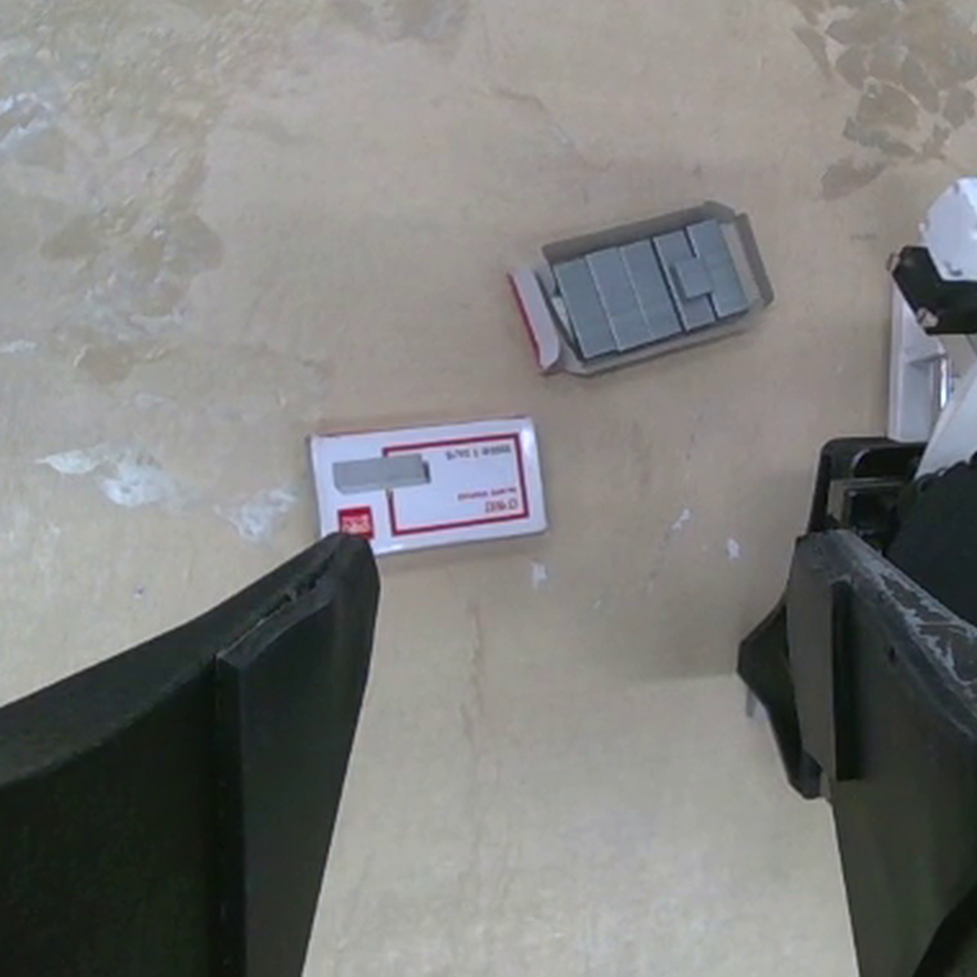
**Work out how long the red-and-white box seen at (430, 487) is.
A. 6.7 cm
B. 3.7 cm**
A. 6.7 cm

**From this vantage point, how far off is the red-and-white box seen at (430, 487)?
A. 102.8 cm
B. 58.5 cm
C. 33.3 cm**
C. 33.3 cm

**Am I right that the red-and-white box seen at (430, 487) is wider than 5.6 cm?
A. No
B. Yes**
A. No

